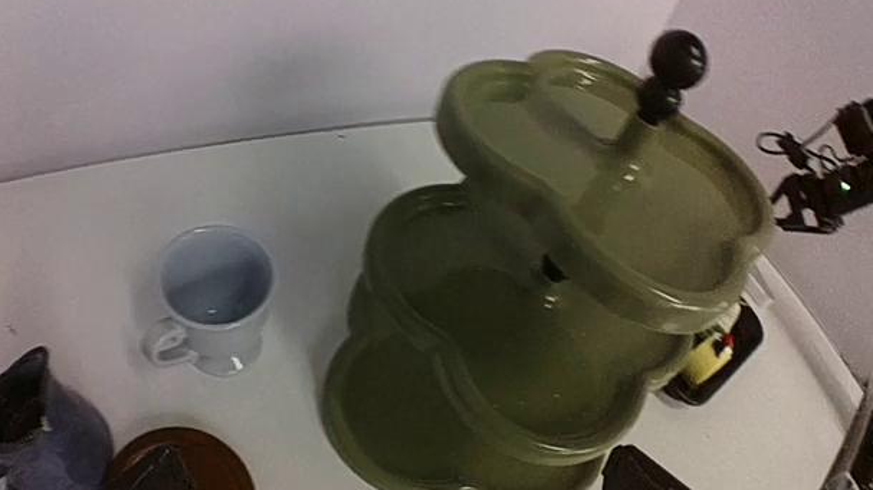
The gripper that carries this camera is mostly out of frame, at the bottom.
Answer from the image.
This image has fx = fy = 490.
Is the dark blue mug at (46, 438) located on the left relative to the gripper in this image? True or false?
True

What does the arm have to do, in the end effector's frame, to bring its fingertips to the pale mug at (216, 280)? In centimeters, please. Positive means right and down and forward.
[-14.0, +10.0, +24.2]

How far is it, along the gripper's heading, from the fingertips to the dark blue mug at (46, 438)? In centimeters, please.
8.6

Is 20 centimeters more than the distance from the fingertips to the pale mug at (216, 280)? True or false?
False

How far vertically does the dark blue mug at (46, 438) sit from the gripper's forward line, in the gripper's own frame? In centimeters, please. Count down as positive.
+12.3

